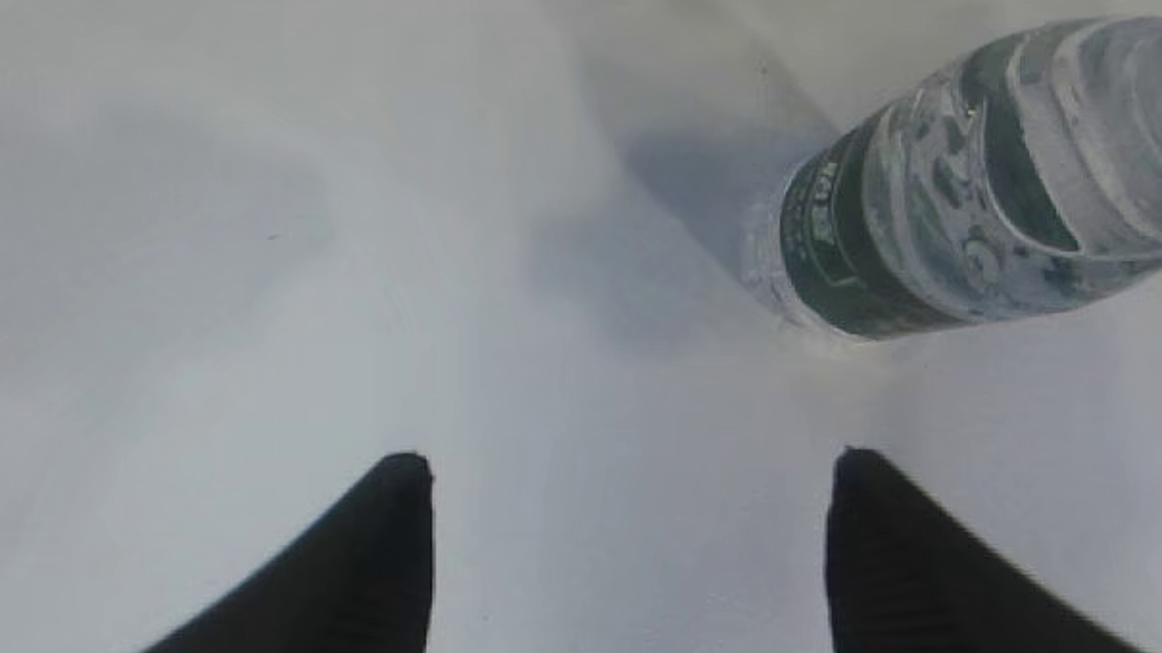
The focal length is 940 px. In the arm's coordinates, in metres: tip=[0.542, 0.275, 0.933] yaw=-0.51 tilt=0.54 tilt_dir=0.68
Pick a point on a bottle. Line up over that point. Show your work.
Bottle: pixel (1051, 168)
Spot straight below the gripper: (505, 448)
Gap right in the image ≈ 0.082 m
Gap up in the image ≈ 0.058 m
Image right, in the arm's axes = (cos(yaw), sin(yaw)) = (cos(-0.51), sin(-0.51)) = (0.873, -0.488)
Image up, in the arm's axes = (-sin(yaw), cos(yaw)) = (0.488, 0.873)
Move = gap right * image right + gap up * image up = 0.082 * (0.873, -0.488) + 0.058 * (0.488, 0.873) = (0.100, 0.011) m
Target = tip + move = (0.542, 0.275) + (0.100, 0.011) = (0.642, 0.286) m
Distance to move = sqrt(0.100^2 + 0.011^2) = 0.101 m
Lined up already (within 0.02 m)? 0.101 >= 0.02, so no
